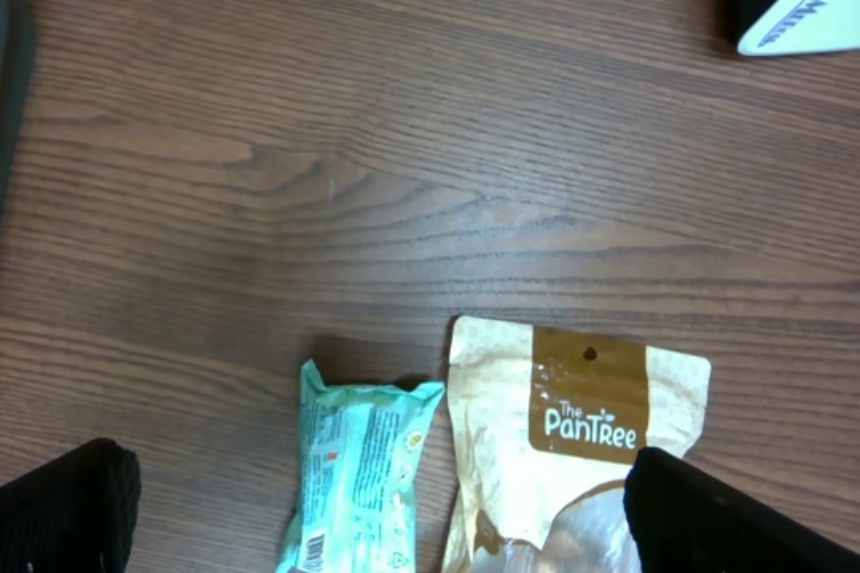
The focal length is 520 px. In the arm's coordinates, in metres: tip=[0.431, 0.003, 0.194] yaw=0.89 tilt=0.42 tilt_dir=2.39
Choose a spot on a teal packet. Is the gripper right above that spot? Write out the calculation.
Teal packet: at (363, 422)
Going straight down, the gripper lands at: (364, 333)
Gap right in the picture ≈ 0.001 m
Gap up in the picture ≈ -0.042 m
Picture right, in the arm's axes = (cos(yaw), sin(yaw)) = (cos(0.89), sin(0.89)) = (0.629, 0.777)
Picture up, in the arm's axes = (-sin(yaw), cos(yaw)) = (-0.777, 0.629)
Move = gap right · picture right + gap up · picture up = 0.001 · (0.629, 0.777) + (-0.042) · (-0.777, 0.629) = (0.033, -0.026) m
Goal = tip + move = (0.431, 0.003) + (0.033, -0.026) = (0.464, -0.023) m
Length of the move = √(0.033² + (-0.026)²) = 0.042 m
Lined up (within 0.02 m)? 0.042 ≥ 0.02, so no
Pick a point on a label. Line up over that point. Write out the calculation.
Label: at (590, 374)
Going straight down, the gripper lands at: (364, 333)
Gap right in the picture ≈ 0.123 m
Gap up in the picture ≈ -0.020 m
Picture right, in the arm's axes = (cos(yaw), sin(yaw)) = (cos(0.89), sin(0.89)) = (0.629, 0.777)
Picture up, in the arm's axes = (-sin(yaw), cos(yaw)) = (-0.777, 0.629)
Move = gap right · picture right + gap up · picture up = 0.123 · (0.629, 0.777) + (-0.020) · (-0.777, 0.629) = (0.093, 0.083) m
Goal = tip + move = (0.431, 0.003) + (0.093, 0.083) = (0.524, 0.086) m
Length of the move = √(0.093² + 0.083²) = 0.125 m
Already lined up (within 0.02 m)? 0.125 ≥ 0.02, so no
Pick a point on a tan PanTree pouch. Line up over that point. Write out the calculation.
Tan PanTree pouch: at (564, 398)
Going straight down, the gripper lands at: (364, 333)
Gap right in the picture ≈ 0.106 m
Gap up in the picture ≈ -0.031 m
Picture right, in the arm's axes = (cos(yaw), sin(yaw)) = (cos(0.89), sin(0.89)) = (0.629, 0.777)
Picture up, in the arm's axes = (-sin(yaw), cos(yaw)) = (-0.777, 0.629)
Move = gap right · picture right + gap up · picture up = 0.106 · (0.629, 0.777) + (-0.031) · (-0.777, 0.629) = (0.091, 0.063) m
Goal = tip + move = (0.431, 0.003) + (0.091, 0.063) = (0.522, 0.066) m
Length of the move = √(0.091² + 0.063²) = 0.111 m
Already lined up (within 0.02 m)? 0.111 ≥ 0.02, so no
